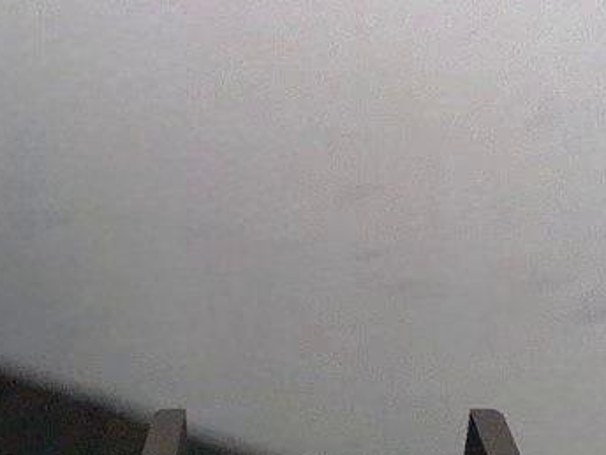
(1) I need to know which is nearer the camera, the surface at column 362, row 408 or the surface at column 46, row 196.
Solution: the surface at column 362, row 408
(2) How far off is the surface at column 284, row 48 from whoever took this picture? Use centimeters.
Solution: 45.9 cm
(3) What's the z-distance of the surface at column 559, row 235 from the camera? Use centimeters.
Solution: 40.7 cm
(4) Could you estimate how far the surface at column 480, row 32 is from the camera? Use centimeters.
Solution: 39.8 cm
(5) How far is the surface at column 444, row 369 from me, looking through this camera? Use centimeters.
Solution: 46.3 cm
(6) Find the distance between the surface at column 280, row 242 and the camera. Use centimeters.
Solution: 49.9 cm
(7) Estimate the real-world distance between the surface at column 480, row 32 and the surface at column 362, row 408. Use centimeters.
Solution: 26.9 cm
